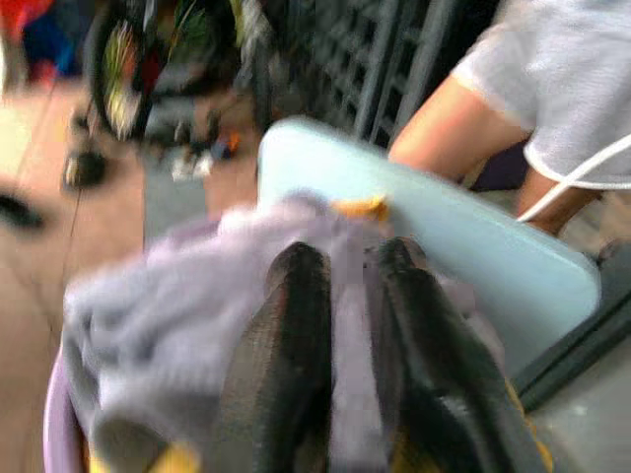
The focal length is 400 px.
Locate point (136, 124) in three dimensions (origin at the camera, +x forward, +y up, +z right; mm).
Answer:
(1210, 325, -542)

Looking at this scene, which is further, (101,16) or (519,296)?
(101,16)

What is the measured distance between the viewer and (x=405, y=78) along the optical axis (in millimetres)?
1045

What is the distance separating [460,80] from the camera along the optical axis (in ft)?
1.79

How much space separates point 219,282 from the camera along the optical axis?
0.22m

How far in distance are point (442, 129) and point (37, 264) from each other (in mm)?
981

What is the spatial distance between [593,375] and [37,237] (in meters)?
1.27

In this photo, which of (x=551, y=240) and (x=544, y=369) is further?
(x=544, y=369)

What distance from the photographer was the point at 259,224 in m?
0.25

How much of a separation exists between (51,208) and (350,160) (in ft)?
3.51

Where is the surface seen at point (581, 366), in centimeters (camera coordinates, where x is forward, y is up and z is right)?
(68.6, -23.3, 46.1)

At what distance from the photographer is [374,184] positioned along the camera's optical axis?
14.59 inches

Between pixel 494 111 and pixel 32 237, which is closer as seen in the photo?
pixel 494 111

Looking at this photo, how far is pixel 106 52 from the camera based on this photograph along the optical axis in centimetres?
100.7

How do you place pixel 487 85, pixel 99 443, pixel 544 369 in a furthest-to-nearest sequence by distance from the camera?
pixel 544 369 > pixel 487 85 > pixel 99 443

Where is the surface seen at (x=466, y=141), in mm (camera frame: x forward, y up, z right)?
(563, 127, 215)

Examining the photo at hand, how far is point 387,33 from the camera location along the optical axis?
3.277 ft

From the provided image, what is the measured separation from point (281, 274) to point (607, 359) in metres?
0.77

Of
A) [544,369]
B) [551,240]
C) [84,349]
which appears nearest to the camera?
[84,349]

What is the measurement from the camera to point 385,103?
3.587 feet

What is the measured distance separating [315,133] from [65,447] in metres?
0.32

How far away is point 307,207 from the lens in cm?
26.8

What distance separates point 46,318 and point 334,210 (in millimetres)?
896
